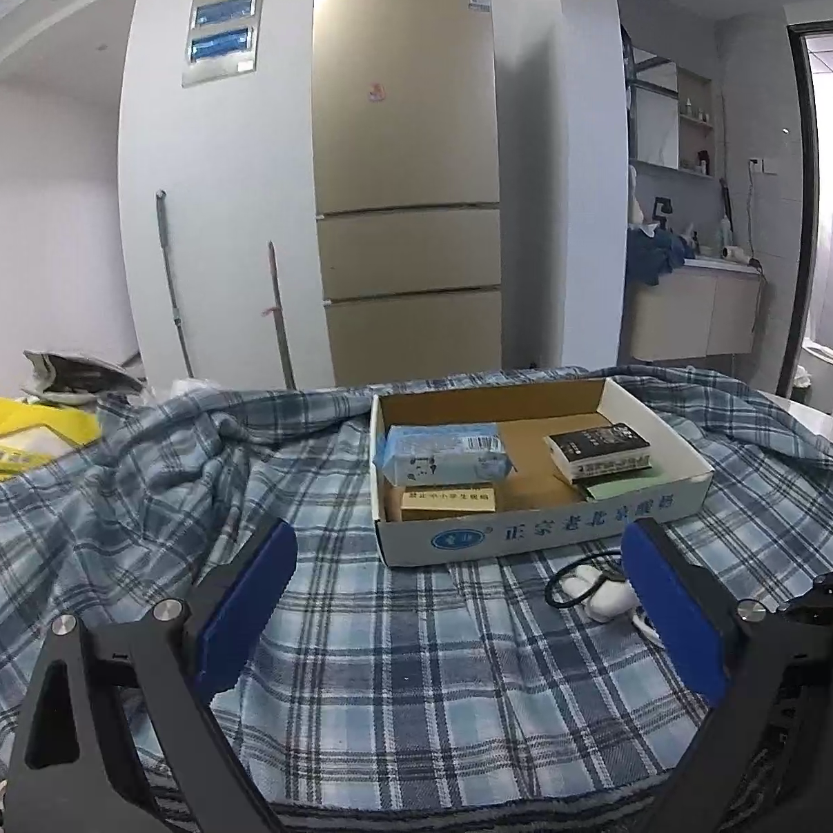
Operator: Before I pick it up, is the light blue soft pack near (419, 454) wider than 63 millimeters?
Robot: No.
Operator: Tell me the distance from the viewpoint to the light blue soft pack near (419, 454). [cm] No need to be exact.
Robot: 25
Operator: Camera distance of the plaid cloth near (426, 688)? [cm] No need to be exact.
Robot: 18
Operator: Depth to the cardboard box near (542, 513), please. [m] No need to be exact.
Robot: 0.25
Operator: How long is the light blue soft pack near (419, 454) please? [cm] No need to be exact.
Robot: 8
